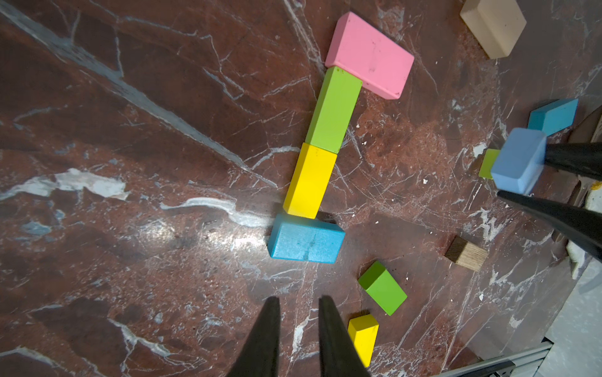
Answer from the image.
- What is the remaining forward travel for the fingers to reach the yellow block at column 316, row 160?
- around 3.2 inches
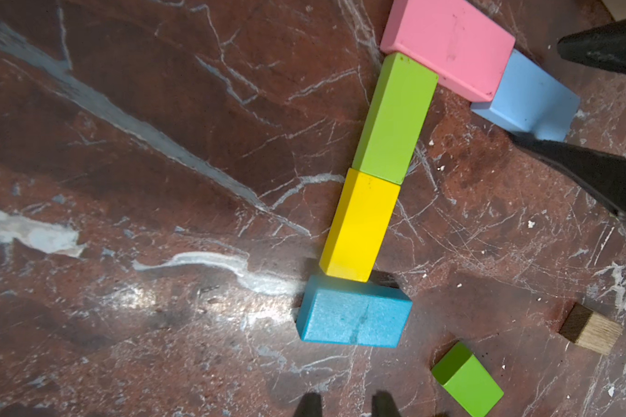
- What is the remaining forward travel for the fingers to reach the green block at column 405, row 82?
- around 3.5 inches
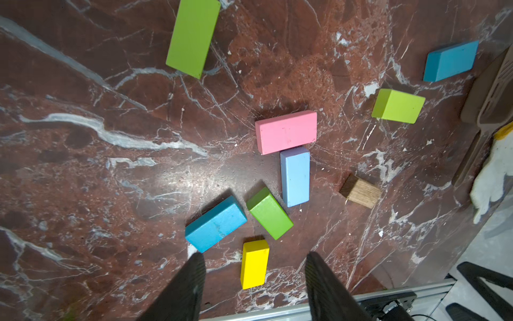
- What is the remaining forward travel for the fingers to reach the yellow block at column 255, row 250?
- around 3.4 inches
